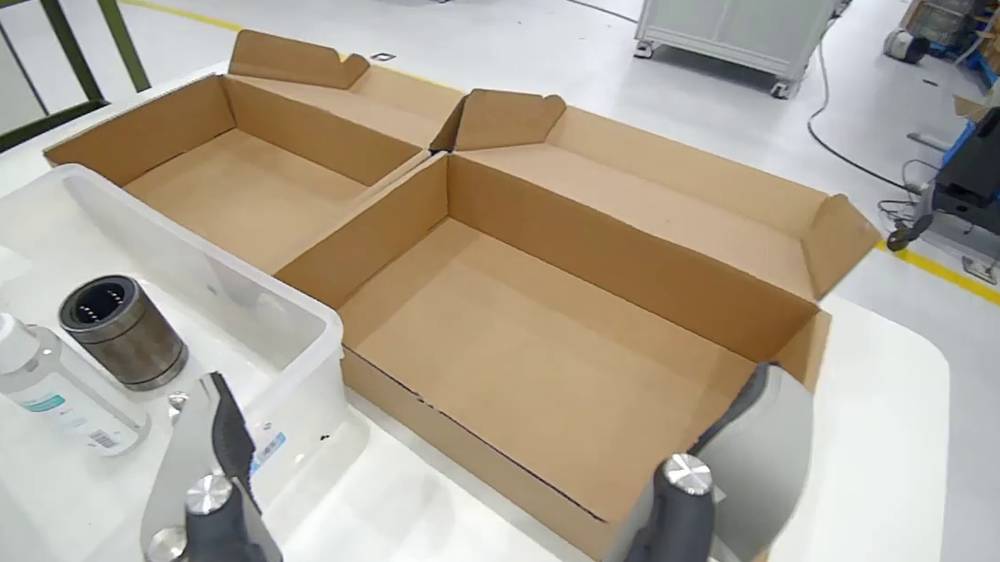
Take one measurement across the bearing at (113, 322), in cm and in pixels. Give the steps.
Actual size ~ 8.4 cm
Endpoints: (84, 283), (162, 385)
Apparent size = sqrt((162 - 84)**2 + (385 - 283)**2) = 128 px
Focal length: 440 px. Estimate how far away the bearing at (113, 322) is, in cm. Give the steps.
Depth = focal length * actual size / apparent size = 440 * 8.4 / 128 = 28.9 cm
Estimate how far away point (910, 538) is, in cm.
25.6
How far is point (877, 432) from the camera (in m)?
0.303
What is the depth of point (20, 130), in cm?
90.5
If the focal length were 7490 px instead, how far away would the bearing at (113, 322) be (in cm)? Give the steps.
Depth = focal length * actual size / apparent size = 7490 * 8.4 / 128 = 491.5 cm
